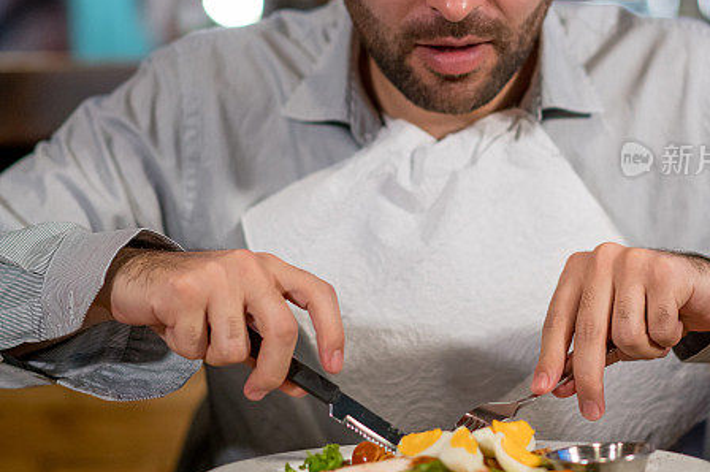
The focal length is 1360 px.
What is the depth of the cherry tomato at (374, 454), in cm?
94.2
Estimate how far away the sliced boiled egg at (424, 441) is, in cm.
90.1
